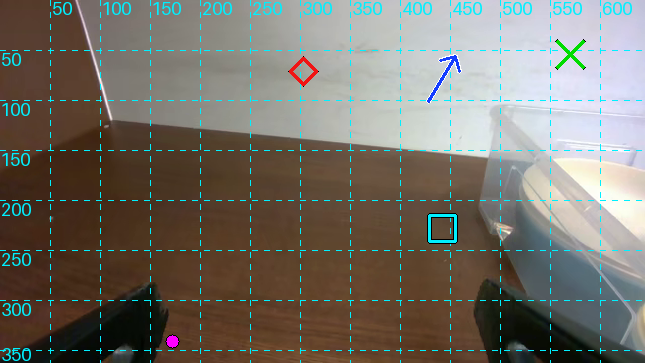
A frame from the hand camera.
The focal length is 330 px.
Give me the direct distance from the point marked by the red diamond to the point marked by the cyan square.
35.9 centimetres.
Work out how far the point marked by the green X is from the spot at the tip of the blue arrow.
17.2 centimetres.
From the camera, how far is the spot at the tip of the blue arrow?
53.1 centimetres.
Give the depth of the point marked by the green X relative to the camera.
50.2 centimetres.
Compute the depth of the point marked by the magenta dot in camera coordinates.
26.3 centimetres.
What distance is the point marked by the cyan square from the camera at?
40.9 centimetres.
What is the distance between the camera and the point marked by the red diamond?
58.1 centimetres.
